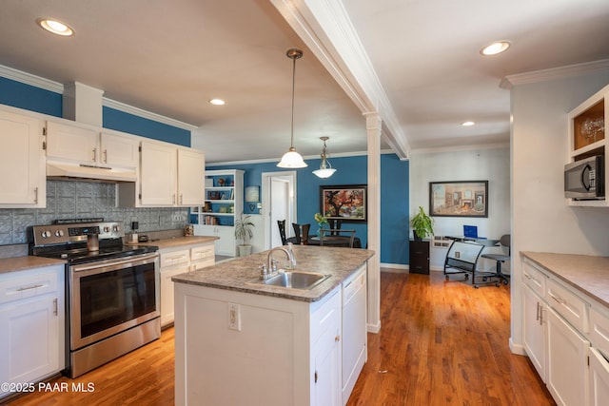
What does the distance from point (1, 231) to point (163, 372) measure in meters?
1.74

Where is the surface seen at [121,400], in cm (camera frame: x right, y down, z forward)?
(-126, 136, 206)

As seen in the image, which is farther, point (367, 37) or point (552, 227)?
point (552, 227)

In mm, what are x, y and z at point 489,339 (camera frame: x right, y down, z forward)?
(1821, 1348, 2938)

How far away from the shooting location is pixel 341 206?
6473 mm

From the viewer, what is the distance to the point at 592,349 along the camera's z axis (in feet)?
4.78

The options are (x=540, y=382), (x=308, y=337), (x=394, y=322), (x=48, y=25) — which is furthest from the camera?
(x=394, y=322)

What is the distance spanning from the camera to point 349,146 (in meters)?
5.76

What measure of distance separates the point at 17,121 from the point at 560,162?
14.2 feet

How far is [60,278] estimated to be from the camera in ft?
7.53

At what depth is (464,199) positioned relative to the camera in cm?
566

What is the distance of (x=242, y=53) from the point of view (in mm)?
2193

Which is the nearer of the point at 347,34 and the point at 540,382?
the point at 347,34

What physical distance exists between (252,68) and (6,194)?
6.89ft

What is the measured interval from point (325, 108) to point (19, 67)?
2746 mm

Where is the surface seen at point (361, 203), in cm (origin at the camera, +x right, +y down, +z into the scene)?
(119, 0, 628)

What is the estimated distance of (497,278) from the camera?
17.1ft

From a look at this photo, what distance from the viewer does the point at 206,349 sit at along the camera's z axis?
1.65 m

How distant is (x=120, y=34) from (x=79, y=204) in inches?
72.0

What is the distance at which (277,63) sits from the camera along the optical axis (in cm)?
234

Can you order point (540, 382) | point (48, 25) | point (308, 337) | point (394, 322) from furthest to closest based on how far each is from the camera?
1. point (394, 322)
2. point (540, 382)
3. point (48, 25)
4. point (308, 337)

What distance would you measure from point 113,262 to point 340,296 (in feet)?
6.58

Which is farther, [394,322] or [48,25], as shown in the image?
[394,322]
